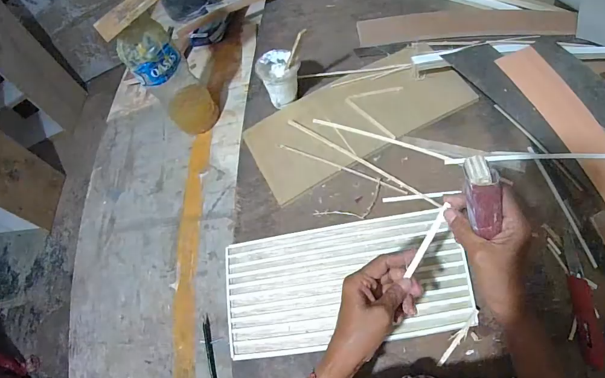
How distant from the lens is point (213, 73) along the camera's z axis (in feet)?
2.748

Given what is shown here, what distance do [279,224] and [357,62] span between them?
334mm

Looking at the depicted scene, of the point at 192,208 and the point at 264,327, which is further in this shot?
the point at 192,208

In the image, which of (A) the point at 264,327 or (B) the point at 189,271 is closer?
(A) the point at 264,327

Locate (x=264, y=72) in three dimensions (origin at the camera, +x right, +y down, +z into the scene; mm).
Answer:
(-67, -194, 591)

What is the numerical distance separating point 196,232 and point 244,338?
24.1 cm

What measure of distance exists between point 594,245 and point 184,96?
754 mm

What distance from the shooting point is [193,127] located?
745 mm

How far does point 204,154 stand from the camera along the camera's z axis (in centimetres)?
72.9

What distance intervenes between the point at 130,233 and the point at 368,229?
48.8 centimetres

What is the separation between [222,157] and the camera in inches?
27.91

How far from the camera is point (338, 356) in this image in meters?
0.313

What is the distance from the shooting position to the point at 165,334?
58.7cm

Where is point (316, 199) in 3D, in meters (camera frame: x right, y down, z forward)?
(0.021, 0.016, 0.552)

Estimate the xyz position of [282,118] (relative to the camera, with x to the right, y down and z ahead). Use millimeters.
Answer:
(-36, -119, 624)

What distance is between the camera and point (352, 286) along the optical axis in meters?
0.335

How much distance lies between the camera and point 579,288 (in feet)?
1.301

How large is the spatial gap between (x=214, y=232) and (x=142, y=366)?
27.8 cm

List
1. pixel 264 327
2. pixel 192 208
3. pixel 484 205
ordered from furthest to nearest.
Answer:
pixel 192 208 → pixel 264 327 → pixel 484 205

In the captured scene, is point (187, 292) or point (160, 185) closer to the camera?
point (187, 292)

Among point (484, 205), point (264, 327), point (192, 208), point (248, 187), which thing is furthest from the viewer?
point (192, 208)

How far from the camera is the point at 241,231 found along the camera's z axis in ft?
1.873

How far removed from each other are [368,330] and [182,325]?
1.284ft
